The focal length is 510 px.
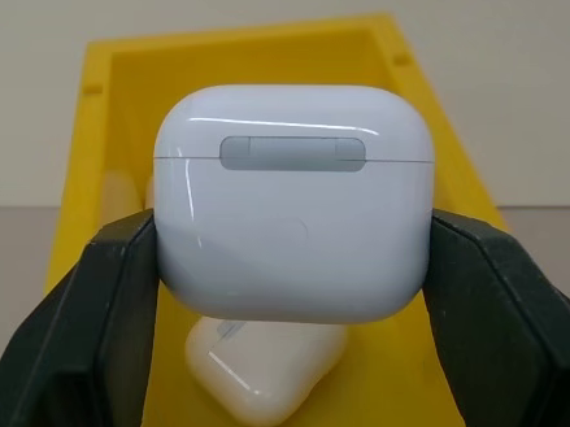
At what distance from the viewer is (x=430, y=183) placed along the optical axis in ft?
0.304

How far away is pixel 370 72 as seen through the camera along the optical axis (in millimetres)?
193

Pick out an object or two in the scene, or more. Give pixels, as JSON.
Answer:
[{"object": "bin", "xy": [420, 380]}]

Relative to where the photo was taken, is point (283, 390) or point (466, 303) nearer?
point (466, 303)

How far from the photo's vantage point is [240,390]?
0.517 feet

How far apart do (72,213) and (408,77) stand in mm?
118

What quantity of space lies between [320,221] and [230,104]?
2.6 cm

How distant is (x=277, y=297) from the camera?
0.295ft

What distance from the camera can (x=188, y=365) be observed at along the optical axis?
6.70 inches

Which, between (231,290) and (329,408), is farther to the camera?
(329,408)

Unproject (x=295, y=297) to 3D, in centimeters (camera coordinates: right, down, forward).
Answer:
(0.2, 1.5, 9.0)

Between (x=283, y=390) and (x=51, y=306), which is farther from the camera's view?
(x=283, y=390)

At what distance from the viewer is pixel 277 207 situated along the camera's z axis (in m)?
0.089

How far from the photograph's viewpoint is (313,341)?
0.164 m

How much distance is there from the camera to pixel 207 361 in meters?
0.165

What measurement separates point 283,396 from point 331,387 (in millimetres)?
23

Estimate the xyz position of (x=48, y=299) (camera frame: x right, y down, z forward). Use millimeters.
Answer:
(-32, 12, 66)

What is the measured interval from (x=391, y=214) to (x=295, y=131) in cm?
2.2
